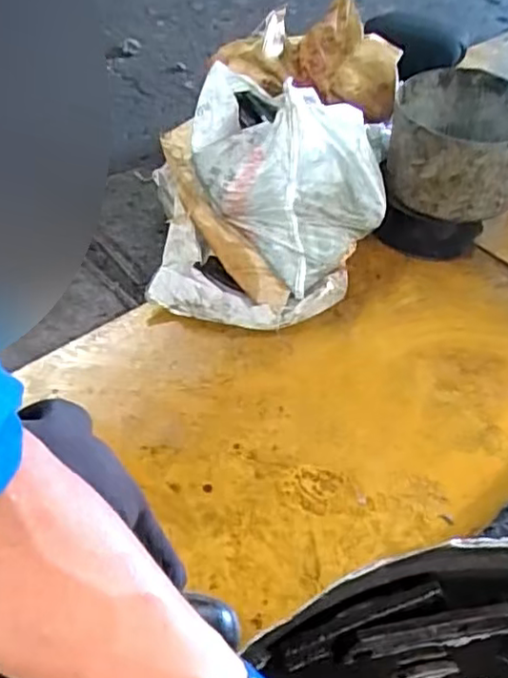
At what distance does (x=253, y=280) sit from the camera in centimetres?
122.1

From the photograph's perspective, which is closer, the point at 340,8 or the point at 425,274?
the point at 340,8

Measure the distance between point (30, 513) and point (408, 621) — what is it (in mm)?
301

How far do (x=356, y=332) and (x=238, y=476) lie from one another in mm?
370

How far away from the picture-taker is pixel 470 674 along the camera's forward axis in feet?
1.564

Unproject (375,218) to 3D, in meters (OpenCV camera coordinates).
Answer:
(0.243, -0.239, 1.256)

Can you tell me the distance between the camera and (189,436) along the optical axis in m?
1.033

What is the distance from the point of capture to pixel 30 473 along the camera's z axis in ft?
1.024

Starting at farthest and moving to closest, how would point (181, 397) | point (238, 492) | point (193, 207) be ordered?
point (193, 207), point (181, 397), point (238, 492)

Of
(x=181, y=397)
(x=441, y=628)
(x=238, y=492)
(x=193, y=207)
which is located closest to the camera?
(x=441, y=628)

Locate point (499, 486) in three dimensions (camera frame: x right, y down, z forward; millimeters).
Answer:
(380, 228, 984)

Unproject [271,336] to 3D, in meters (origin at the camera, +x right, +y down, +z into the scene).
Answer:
(0.032, -0.006, 1.181)

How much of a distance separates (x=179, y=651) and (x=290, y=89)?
1082 mm

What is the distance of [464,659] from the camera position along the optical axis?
1.587 feet

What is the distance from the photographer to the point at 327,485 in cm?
98.3

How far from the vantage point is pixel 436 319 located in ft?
3.959

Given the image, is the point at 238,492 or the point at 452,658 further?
the point at 238,492

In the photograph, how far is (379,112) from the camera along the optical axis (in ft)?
4.370

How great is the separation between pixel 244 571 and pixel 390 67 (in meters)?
0.984

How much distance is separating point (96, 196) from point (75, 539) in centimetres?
125.4

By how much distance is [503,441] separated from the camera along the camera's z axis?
41.43 inches

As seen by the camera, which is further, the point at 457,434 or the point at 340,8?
the point at 340,8

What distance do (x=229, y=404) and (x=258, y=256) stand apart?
0.300 meters
